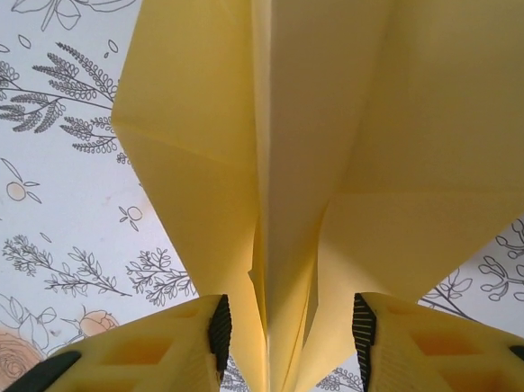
Question: How far ahead along the tool axis is the paper plane at [402, 123] from the TCP?
A: 14 millimetres
B: 31 millimetres
C: 21 millimetres
Answer: B

Question: In the image from the wrist camera, what shift lines the gripper up on the paper plane at [402, 123]?
A: left 33 millimetres, up 42 millimetres
B: left 33 millimetres, down 42 millimetres
C: right 33 millimetres, down 42 millimetres
D: right 33 millimetres, up 42 millimetres
Answer: D

